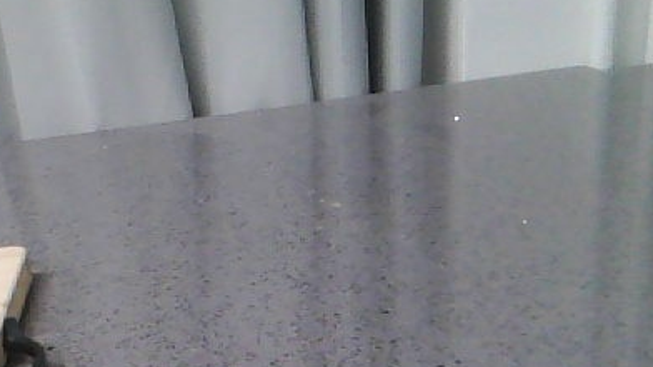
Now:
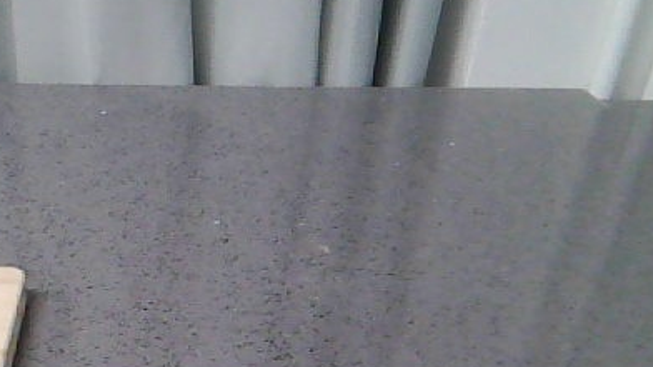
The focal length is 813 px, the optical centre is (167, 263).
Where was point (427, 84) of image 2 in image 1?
[424, 83]
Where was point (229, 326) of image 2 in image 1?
[242, 271]
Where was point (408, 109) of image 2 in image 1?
[410, 103]
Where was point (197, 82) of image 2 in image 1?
[196, 115]
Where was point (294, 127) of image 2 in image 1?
[295, 131]
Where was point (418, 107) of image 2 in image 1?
[420, 101]
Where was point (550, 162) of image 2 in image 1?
[560, 117]
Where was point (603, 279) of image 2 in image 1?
[634, 186]
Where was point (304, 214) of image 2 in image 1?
[311, 185]
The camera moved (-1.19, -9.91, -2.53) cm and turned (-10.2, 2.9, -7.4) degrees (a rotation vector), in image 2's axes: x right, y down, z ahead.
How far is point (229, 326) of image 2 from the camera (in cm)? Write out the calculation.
Same point in image 1: (242, 271)
Lens distortion: small
Without the rotation = (242, 271) rotated by (10.2, -2.9, 7.4) degrees = (209, 133)
Parallax in y = 133 − 326 = -193 px
Pixels from centre = 133 − 263 = -130 px
Depth = (focal length × move down − pixels from centre × move ahead) ÷ parallax = (813 × (-9.91) − (-130) × (-2.53)) ÷ (-193) = (-8056.83 − 328.9) ÷ (-193) = -8385.73 ÷ (-193) = 43.4 cm
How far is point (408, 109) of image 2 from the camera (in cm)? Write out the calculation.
Same point in image 1: (410, 103)
Lens distortion: small
Without the rotation = (410, 103) rotated by (10.2, -2.9, 7.4) degrees = (405, -18)
Parallax in y = -18 − 109 = -127 px
Pixels from centre = -18 − 263 = -281 px
Depth = (focal length × move down − pixels from centre × move ahead) ÷ parallax = (813 × (-9.91) − (-281) × (-2.53)) ÷ (-127) = (-8056.83 − 710.93) ÷ (-127) = -8767.76 ÷ (-127) = 69.0 cm
